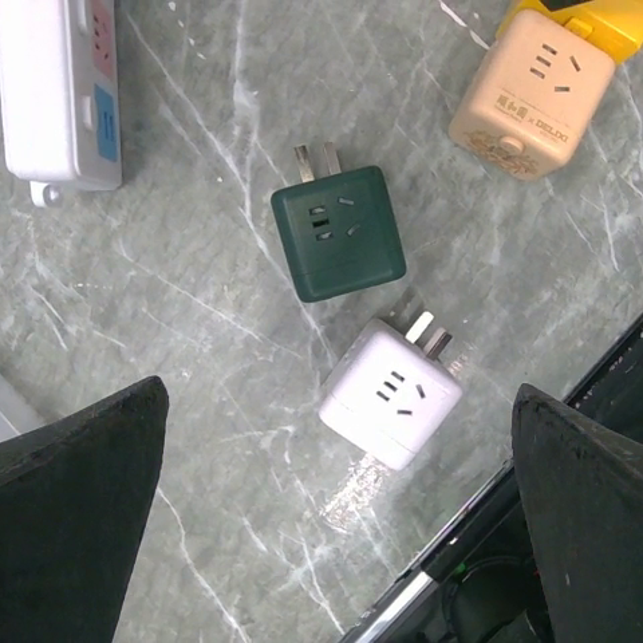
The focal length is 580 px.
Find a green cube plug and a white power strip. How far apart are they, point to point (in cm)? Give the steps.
Green cube plug: at (334, 217), depth ~ 28.0 cm
White power strip: at (54, 32), depth ~ 24.2 cm
Difference in the image plane ~ 13.7 cm
Depth difference = 28.0 - 24.2 = 3.8 cm
Total distance = sqrt(difference in the image plane**2 + depth difference**2) = sqrt(13.7**2 + 3.8**2) = 14.2 cm
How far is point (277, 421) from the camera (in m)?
0.354
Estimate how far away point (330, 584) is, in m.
0.374
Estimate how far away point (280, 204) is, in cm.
28.0
